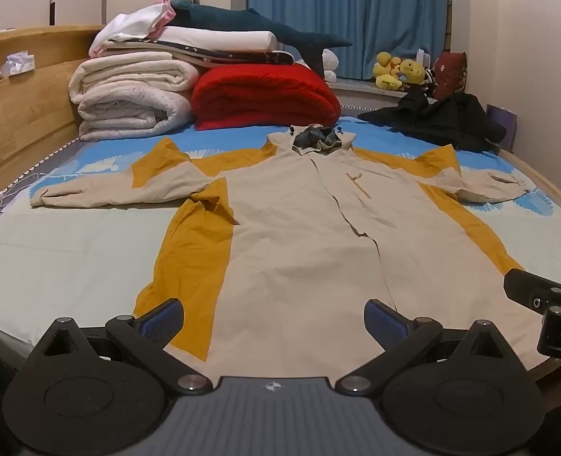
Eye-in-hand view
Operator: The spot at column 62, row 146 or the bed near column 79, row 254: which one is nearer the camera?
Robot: The bed near column 79, row 254, it seems.
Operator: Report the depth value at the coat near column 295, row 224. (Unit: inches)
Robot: Depth: 17.1 inches.
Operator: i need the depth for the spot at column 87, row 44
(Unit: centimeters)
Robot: Maybe 90.9 centimeters.
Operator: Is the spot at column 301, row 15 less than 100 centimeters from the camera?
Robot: no
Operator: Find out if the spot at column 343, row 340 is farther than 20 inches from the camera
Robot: no
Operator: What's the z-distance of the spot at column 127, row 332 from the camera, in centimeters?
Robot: Roughly 7.6 centimeters.
